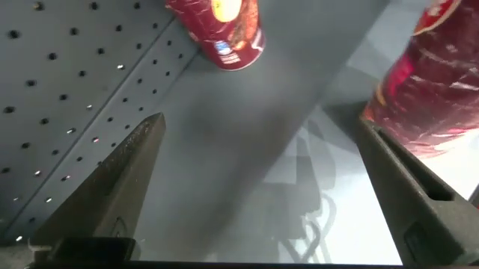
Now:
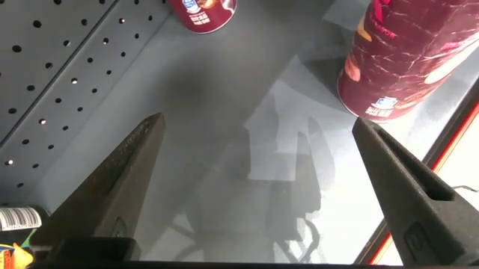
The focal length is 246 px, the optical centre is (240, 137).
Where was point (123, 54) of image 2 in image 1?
[154, 91]
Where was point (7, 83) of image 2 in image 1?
[52, 128]
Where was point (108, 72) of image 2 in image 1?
[140, 108]
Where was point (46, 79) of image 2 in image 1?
[86, 121]
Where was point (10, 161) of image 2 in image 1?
[49, 199]
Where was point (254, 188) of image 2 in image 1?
[287, 228]
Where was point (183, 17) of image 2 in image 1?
[213, 57]
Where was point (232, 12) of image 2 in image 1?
[260, 50]
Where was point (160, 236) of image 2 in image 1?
out of view
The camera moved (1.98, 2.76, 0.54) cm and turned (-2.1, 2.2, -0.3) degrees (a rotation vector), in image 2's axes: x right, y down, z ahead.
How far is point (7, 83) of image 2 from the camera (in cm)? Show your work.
Same point in image 1: (52, 128)
Lens distortion: small
Without the rotation = (52, 128) rotated by (2.1, -2.2, 0.3) degrees = (36, 117)
Parallax in y = 117 - 83 = 34 px
Pixels from centre = 117 - 137 = -20 px
Depth = (focal length * move down - pixels from centre * move ahead) / parallax = (246 * 2.76 - (-20) * 0.54) / 34 = (678.96 - (-10.8)) / 34 = 689.76 / 34 = 20.3 cm
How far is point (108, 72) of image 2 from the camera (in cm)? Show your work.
Same point in image 1: (140, 108)
Lens distortion: small
Without the rotation = (140, 108) rotated by (2.1, -2.2, 0.3) degrees = (128, 98)
Parallax in y = 98 - 72 = 26 px
Pixels from centre = 98 - 137 = -39 px
Depth = (focal length * move down - pixels from centre * move ahead) / parallax = (246 * 2.76 - (-39) * 0.54) / 26 = (678.96 - (-21.06)) / 26 = 700.02 / 26 = 26.9 cm
